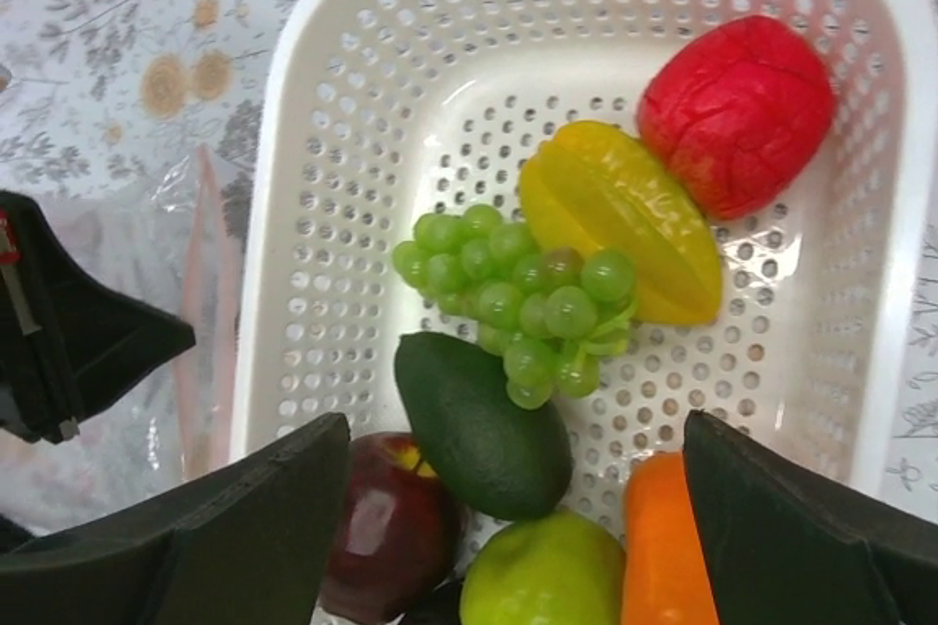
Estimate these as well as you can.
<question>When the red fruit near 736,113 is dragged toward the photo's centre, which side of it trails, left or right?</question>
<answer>right</answer>
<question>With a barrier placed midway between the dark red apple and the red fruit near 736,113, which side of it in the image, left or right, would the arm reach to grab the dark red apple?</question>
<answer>left</answer>
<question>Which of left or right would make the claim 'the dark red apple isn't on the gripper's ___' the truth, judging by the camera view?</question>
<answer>right</answer>
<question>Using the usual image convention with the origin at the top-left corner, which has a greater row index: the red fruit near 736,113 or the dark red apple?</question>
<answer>the dark red apple</answer>
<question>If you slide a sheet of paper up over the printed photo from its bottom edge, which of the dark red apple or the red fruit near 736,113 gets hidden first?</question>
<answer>the dark red apple</answer>
